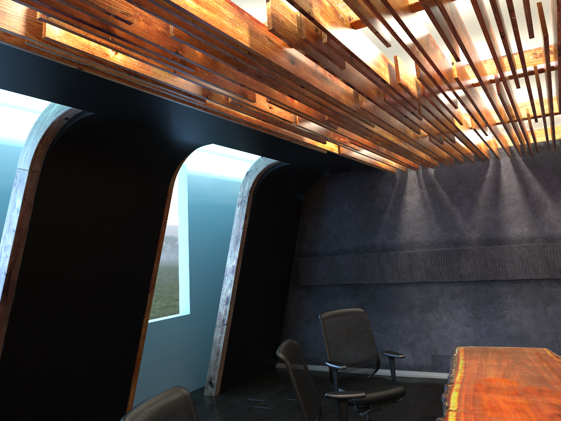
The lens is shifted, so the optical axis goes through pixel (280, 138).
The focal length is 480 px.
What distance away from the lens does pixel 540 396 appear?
3158mm

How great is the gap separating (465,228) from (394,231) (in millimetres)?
1044

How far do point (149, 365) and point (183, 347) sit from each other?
673 millimetres

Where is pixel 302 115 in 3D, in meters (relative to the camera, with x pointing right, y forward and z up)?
(0.18, 3.93, 0.19)

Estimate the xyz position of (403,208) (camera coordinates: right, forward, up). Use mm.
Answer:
(1881, 7349, -1065)

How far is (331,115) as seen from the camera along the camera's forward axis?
3.96m

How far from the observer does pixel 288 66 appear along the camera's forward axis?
115 inches

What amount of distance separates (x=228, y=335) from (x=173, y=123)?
3.75 m

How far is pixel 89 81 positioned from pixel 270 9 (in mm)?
1508

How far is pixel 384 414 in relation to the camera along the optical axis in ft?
17.8

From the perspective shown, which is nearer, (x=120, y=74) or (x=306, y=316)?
(x=120, y=74)

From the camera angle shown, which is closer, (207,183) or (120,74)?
(120,74)

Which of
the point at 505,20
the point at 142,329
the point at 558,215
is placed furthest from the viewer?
the point at 558,215

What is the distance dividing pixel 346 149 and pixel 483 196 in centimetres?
249

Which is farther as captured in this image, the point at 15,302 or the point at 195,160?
the point at 195,160

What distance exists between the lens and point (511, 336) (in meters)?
6.35

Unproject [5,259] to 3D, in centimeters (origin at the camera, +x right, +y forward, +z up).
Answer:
(-227, 397, -100)

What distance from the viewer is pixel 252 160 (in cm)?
902

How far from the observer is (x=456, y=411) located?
2987 mm

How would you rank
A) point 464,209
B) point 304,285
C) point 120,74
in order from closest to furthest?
point 120,74 → point 464,209 → point 304,285

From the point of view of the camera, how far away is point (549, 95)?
375cm

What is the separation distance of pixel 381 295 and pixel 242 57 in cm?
564

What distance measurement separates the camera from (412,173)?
7369mm
